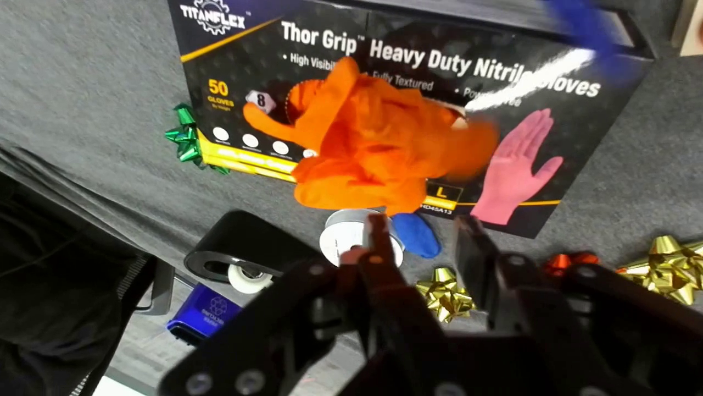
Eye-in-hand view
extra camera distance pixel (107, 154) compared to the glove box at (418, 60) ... 21.5 cm
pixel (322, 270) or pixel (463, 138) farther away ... pixel (463, 138)
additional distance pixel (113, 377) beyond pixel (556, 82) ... 444.2 cm
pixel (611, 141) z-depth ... 27.2 cm
